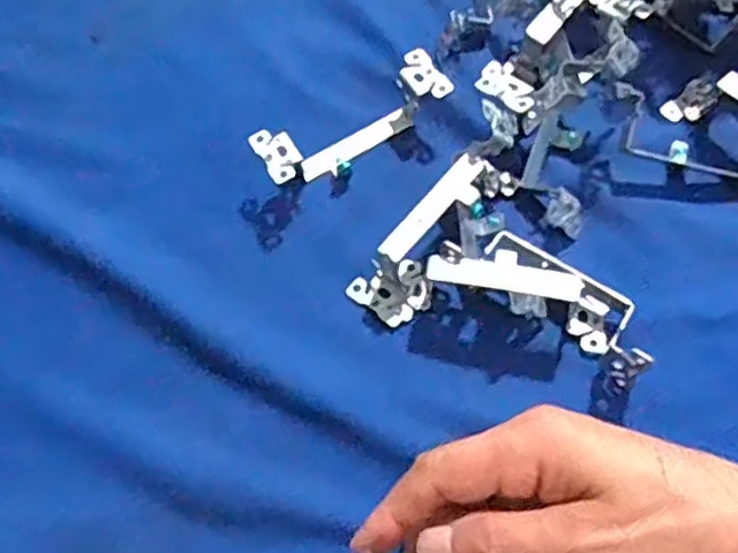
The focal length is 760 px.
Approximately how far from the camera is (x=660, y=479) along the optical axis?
0.260 m

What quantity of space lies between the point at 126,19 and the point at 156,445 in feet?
0.874

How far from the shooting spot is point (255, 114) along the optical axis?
1.424ft

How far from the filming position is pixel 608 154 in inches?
16.11

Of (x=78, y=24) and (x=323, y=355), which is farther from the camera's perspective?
(x=78, y=24)

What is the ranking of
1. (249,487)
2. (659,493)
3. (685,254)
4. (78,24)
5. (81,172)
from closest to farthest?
1. (659,493)
2. (249,487)
3. (685,254)
4. (81,172)
5. (78,24)

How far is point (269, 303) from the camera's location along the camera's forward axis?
384 mm

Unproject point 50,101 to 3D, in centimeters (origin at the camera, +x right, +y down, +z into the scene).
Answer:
(-18.6, -10.2, 45.0)

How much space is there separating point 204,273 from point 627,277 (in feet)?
0.702

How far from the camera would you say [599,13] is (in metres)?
0.419

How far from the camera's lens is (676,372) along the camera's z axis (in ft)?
1.190

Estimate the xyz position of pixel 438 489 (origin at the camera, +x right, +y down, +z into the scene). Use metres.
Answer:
(0.026, 0.078, 0.281)

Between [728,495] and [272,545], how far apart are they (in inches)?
7.35

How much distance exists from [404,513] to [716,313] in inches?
7.52

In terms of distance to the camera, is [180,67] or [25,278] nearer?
[25,278]

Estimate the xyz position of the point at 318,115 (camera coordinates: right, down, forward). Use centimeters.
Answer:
(-2.8, -9.1, 43.1)

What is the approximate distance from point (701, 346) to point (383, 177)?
181 millimetres

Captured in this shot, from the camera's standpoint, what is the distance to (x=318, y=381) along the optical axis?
362 mm

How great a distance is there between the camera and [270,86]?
0.440 meters

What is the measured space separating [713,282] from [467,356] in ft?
0.420

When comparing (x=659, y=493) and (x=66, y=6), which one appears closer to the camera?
(x=659, y=493)

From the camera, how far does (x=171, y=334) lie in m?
0.376

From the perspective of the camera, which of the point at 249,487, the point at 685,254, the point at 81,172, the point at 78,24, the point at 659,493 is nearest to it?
the point at 659,493
